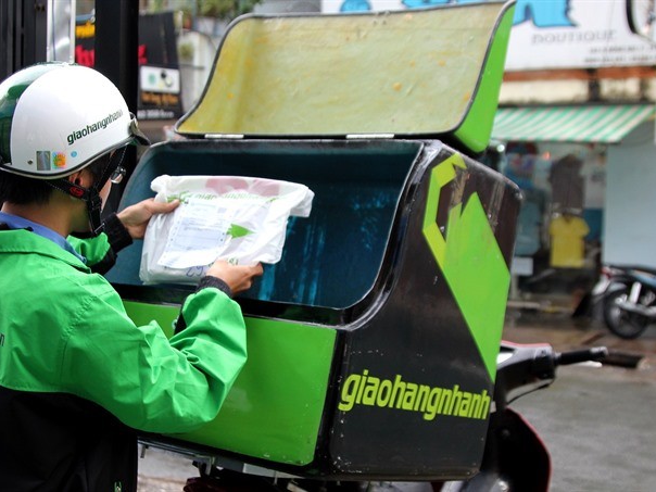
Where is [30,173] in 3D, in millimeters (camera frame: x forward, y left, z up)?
(1725, 561, 137)

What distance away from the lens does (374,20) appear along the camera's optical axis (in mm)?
3362

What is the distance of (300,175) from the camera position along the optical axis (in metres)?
3.23

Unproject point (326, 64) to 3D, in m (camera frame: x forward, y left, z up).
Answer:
(3.35, 0.01, 0.66)

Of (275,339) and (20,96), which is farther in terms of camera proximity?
(275,339)

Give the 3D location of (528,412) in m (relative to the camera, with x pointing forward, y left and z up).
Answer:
(6.93, -1.51, -1.25)

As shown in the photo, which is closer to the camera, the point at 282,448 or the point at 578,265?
the point at 282,448

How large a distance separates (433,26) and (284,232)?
1.28m

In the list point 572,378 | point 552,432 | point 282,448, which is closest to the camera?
point 282,448

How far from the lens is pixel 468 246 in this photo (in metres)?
2.48

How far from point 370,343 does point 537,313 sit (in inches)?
410

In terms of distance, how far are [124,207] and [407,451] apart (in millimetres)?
1216

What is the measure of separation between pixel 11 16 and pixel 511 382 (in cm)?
210

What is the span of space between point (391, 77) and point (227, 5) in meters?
12.2

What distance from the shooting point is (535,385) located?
3263mm

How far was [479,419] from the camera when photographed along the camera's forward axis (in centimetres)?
258

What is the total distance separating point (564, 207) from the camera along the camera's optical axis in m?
12.7

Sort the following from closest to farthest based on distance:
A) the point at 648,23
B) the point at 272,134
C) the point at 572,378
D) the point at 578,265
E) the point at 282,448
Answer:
the point at 282,448
the point at 272,134
the point at 572,378
the point at 648,23
the point at 578,265

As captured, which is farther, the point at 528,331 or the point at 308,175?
the point at 528,331

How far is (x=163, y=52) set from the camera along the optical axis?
13966 millimetres

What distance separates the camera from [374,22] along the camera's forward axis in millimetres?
3360

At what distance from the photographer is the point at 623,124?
11.1 m

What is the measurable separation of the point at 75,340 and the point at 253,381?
656mm
